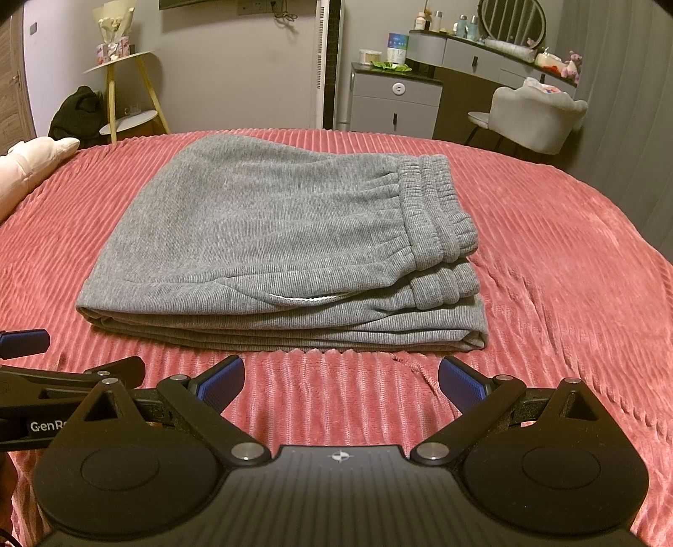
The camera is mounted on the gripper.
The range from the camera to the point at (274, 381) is 0.203 meters.
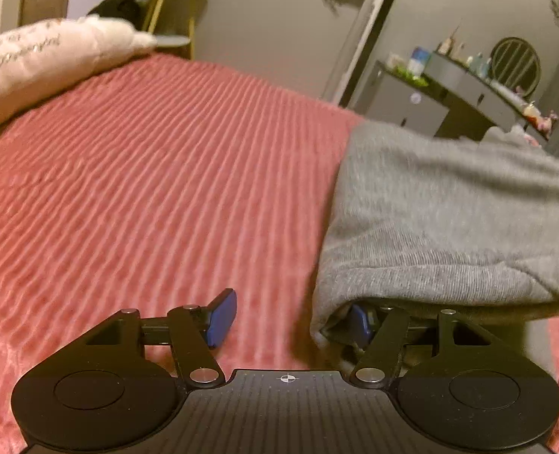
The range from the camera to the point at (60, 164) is 0.234 meters.
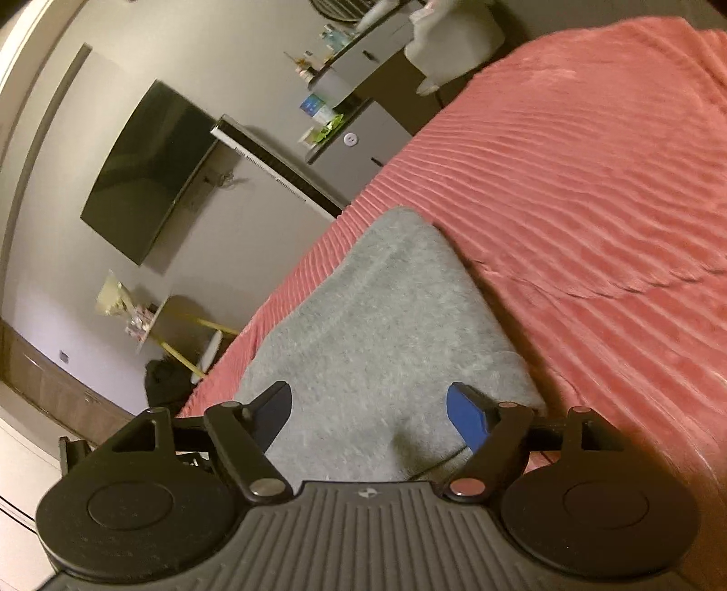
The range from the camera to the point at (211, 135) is 1.508 meters.
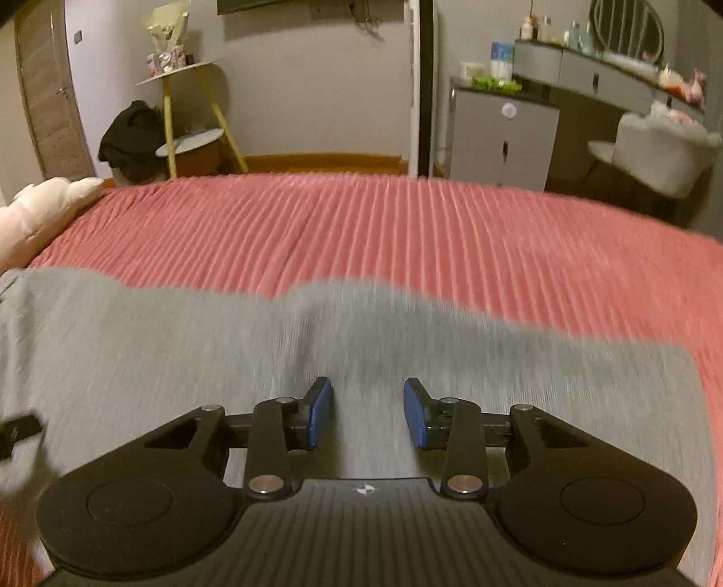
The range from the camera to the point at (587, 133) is 1.003 meters.
